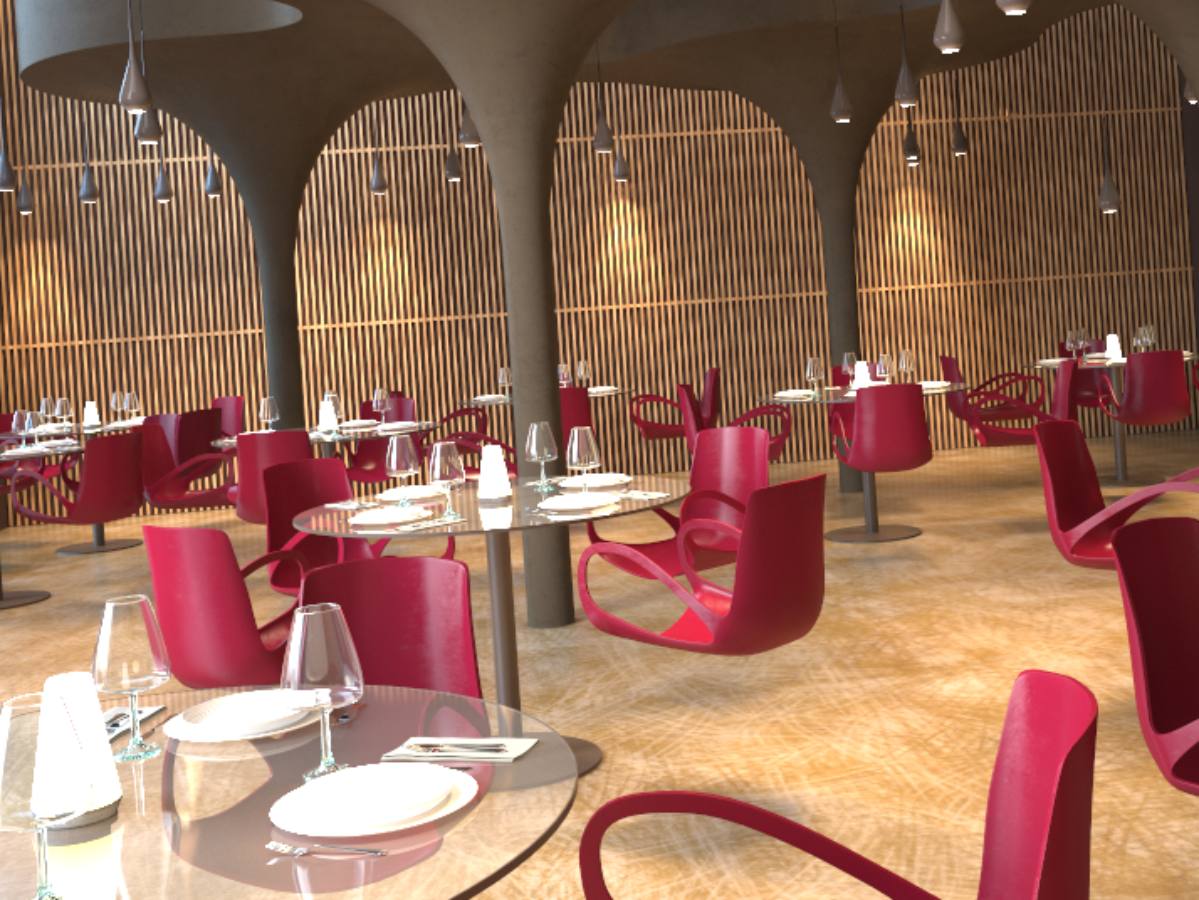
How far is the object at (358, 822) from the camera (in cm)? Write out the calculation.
Endpoints: (268, 814), (478, 784)
True size ≈ 34.5 cm
Apparent size = √((478 − 268)² + (814 − 784)²) = 212 px
Focal length ≈ 1490 px
Distance = focal length × true size ÷ apparent size = 1490 × 34.5 ÷ 212 = 242.5 cm
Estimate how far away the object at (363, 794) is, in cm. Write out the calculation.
Endpoints: (273, 819), (455, 775)
True size ≈ 30.5 cm
Apparent size = √((455 − 273)² + (819 − 775)²) = 187 px
Distance = focal length × true size ÷ apparent size = 1490 × 30.5 ÷ 187 = 243.0 cm
